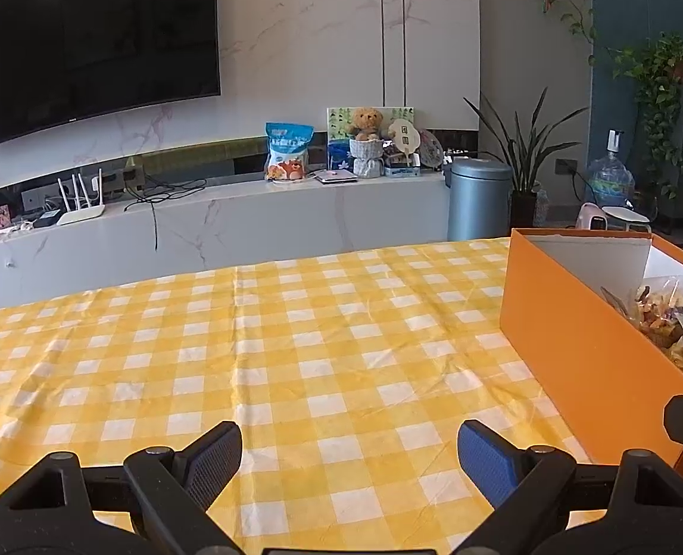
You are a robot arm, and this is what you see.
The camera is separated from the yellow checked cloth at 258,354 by 0.439m.
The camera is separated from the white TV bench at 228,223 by 1.622m.
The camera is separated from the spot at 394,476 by 0.286m.
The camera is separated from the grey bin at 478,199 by 1.631m.
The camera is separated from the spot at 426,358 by 0.423m.
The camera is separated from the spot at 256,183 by 1.780m.
